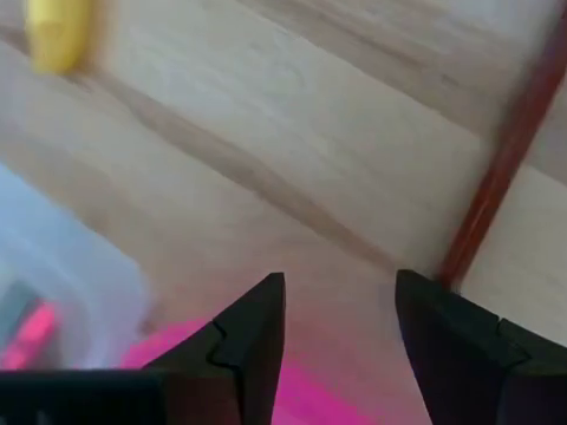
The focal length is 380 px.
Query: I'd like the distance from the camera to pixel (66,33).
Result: Roughly 0.115 m from the viewpoint.
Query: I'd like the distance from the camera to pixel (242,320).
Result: Roughly 0.075 m from the viewpoint.
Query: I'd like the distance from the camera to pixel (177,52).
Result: Roughly 0.113 m from the viewpoint.
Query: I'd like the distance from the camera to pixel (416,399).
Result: Roughly 0.110 m from the viewpoint.
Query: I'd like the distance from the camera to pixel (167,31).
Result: Roughly 0.113 m from the viewpoint.
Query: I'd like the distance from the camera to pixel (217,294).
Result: Roughly 0.125 m from the viewpoint.
